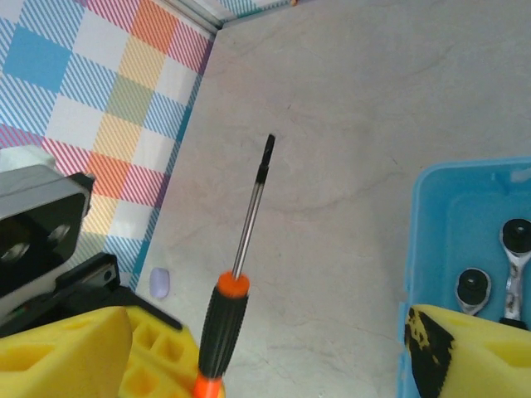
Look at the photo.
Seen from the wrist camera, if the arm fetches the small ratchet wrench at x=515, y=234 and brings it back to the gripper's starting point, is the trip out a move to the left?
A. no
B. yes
A
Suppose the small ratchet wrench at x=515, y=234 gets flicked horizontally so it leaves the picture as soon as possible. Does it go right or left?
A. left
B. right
B
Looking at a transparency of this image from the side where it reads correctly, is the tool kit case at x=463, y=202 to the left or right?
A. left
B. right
B
